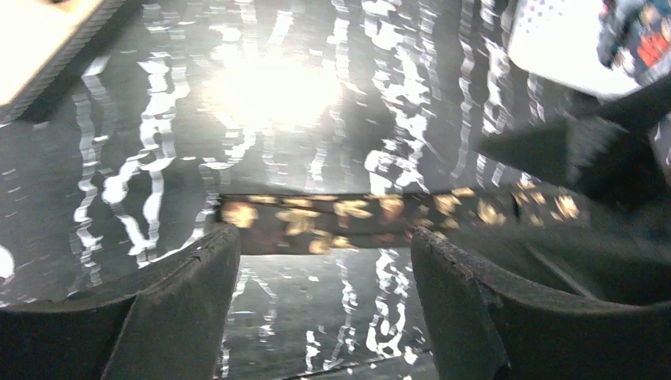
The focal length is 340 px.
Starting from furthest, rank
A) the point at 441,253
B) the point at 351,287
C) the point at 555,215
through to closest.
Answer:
the point at 555,215 > the point at 351,287 > the point at 441,253

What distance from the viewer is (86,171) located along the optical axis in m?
0.25

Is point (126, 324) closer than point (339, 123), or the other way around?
point (126, 324)

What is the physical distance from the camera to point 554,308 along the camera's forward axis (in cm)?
6.0

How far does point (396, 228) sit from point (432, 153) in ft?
0.28

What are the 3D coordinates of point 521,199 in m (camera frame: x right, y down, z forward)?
(0.215, 0.007, 0.380)

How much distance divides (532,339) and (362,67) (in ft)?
0.92

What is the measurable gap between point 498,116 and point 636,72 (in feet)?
0.53

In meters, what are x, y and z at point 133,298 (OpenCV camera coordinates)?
(-0.041, 0.022, 0.071)

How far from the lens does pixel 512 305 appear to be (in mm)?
69

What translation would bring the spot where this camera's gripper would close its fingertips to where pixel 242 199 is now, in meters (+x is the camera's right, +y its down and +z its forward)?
(-0.070, -0.013, 0.137)

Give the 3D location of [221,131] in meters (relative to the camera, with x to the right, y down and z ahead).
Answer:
(-0.086, -0.049, 0.273)

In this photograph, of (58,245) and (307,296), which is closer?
(58,245)

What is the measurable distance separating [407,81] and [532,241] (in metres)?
0.21

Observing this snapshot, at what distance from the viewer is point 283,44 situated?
0.28m

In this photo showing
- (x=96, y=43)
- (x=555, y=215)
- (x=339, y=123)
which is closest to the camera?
(x=96, y=43)

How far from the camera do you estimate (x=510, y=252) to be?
0.523 ft

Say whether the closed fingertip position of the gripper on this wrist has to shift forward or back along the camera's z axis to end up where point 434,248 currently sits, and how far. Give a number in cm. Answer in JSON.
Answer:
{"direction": "back", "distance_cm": 3.0}

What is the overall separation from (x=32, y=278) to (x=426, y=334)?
0.36 metres

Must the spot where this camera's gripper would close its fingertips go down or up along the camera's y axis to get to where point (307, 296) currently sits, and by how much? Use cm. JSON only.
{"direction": "down", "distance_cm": 7.9}

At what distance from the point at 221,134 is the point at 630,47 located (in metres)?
0.43

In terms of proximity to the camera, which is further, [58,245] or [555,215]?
[555,215]

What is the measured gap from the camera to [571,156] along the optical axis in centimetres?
21.1

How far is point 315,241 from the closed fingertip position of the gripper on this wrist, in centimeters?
12.1

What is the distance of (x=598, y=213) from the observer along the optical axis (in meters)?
0.20

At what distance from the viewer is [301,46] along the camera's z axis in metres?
0.28

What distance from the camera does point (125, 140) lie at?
0.25 metres
